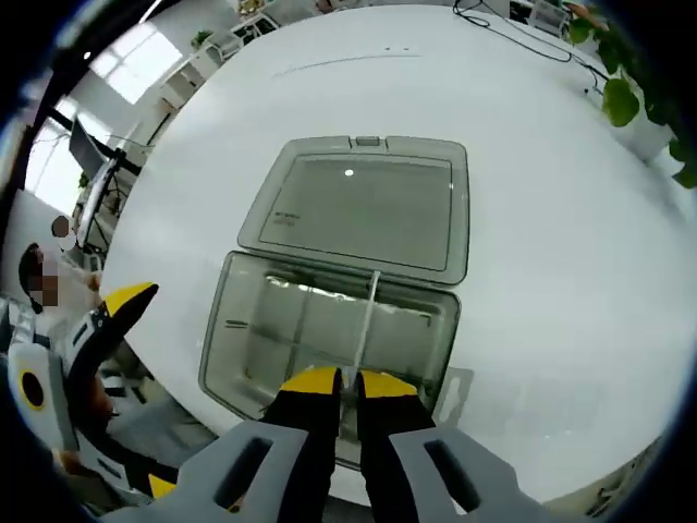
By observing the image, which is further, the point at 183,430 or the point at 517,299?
the point at 183,430

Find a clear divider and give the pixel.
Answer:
(365,320)

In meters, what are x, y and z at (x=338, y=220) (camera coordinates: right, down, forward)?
(-0.008, -0.033, 0.161)

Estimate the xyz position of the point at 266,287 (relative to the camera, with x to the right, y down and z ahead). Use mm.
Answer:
(-73, 18, 194)

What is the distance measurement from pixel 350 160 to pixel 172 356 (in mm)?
302

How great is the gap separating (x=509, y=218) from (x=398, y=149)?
0.355 feet

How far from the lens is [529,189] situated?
15.4 cm

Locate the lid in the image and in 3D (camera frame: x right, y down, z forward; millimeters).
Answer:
[359, 208], at (8, -41, 160)

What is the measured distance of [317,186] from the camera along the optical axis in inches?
6.98

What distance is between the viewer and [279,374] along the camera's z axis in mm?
170

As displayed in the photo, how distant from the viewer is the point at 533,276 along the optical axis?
0.138 meters

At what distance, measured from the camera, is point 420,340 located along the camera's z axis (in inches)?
5.93

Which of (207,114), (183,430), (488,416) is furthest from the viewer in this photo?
(207,114)

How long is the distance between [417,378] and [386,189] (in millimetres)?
138

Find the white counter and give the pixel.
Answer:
[545, 251]

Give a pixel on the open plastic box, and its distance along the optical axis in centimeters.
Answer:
(273, 328), 18.2 centimeters

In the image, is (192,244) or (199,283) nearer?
(199,283)

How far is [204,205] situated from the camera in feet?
0.843

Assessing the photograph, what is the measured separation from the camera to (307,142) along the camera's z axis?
0.191m

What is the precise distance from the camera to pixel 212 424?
17.3 centimetres

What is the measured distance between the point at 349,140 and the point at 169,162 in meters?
0.451
